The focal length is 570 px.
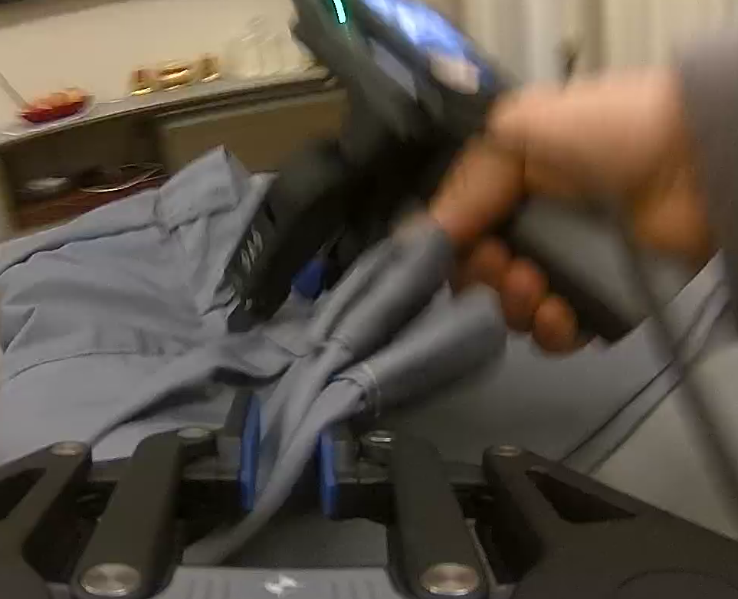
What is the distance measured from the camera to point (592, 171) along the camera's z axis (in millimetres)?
170

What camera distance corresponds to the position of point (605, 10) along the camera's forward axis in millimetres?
1824

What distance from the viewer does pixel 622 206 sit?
0.172 metres

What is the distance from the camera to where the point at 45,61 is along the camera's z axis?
1530 millimetres

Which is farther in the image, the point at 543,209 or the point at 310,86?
the point at 310,86

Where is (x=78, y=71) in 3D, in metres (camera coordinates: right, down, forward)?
(-0.948, -0.762, 1.599)

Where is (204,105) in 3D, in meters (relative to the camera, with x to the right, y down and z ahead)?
(-0.477, -0.575, 1.558)

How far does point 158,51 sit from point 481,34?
3.959ft

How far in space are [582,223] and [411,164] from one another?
0.070m

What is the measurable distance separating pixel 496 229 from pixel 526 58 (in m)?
1.964

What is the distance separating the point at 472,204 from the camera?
0.638 feet

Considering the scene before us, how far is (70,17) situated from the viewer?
1.501 m

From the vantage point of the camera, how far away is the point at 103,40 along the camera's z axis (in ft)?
5.214

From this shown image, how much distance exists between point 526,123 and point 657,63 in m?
2.030

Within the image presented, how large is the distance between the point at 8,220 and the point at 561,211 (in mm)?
1635

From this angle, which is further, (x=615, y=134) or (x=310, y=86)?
(x=310, y=86)

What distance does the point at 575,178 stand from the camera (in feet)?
0.579

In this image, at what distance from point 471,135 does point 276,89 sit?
1.571m

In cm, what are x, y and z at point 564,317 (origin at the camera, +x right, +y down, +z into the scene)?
(6.9, 0.7, 19.3)

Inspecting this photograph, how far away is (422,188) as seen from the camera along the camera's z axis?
8.77 inches
